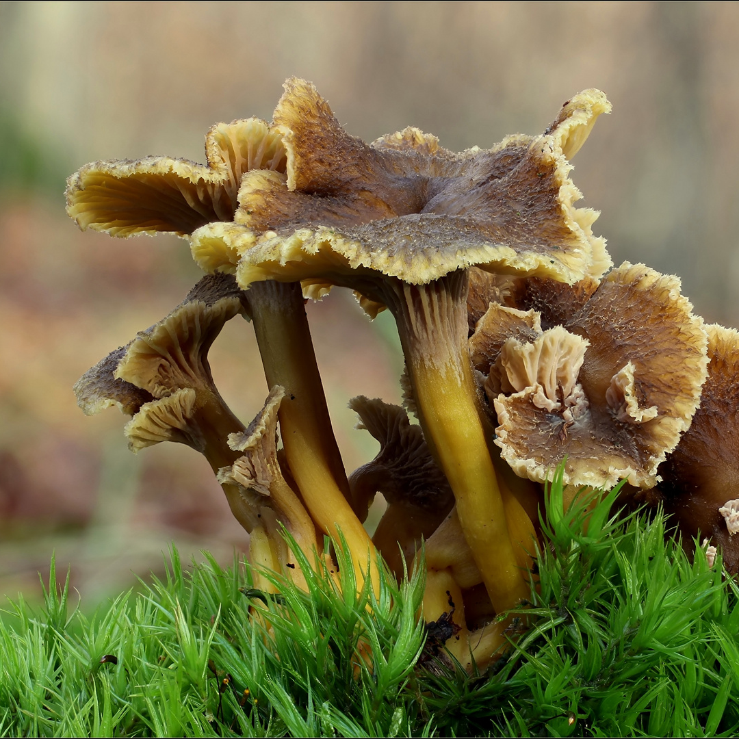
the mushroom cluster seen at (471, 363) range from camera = 14 cm
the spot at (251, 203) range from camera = 13 cm
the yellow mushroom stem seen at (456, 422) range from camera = 13 cm
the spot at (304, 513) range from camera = 14 cm
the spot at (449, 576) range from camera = 14 cm
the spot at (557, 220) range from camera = 13 cm
